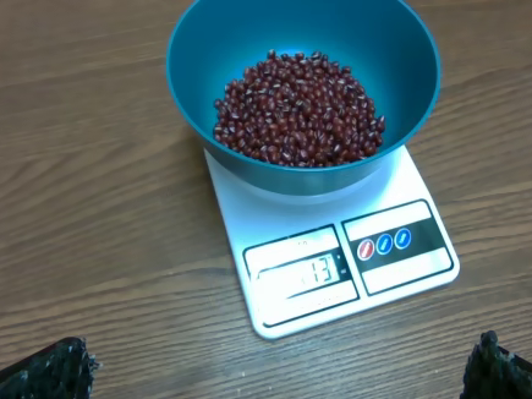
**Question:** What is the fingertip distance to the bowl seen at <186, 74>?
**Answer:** 0.21 meters

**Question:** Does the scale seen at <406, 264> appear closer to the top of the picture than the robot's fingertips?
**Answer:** yes

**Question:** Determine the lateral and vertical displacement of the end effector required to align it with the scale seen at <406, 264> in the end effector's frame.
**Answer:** right 0.09 meters; down 0.08 meters

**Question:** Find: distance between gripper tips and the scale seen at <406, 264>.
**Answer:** 0.20 meters

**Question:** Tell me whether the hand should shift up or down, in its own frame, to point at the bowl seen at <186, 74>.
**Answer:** up

